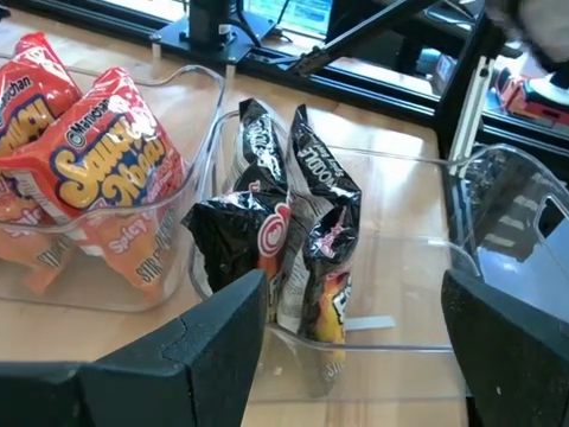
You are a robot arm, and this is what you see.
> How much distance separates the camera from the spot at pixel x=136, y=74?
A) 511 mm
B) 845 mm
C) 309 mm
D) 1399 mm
A)
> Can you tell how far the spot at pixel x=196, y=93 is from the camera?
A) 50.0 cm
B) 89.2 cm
A)
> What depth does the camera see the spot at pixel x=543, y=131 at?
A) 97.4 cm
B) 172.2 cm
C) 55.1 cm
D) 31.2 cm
C)
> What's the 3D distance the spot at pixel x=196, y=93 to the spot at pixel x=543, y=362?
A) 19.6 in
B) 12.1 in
A)
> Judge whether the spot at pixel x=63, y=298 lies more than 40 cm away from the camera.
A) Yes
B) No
B)
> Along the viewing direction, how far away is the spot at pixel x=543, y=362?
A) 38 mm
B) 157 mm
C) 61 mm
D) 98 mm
C)
